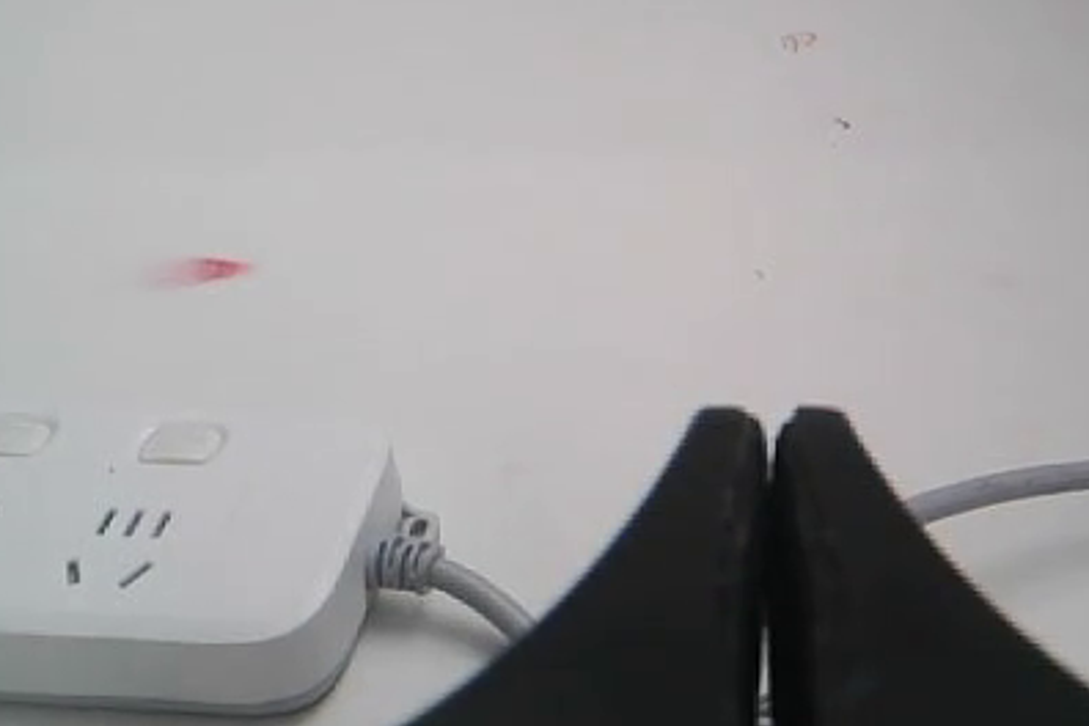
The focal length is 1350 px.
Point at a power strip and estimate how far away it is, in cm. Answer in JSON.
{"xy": [108, 556], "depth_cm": 30.1}
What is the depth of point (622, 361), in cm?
40.4
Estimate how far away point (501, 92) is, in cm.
53.6
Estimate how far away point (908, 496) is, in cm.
36.2
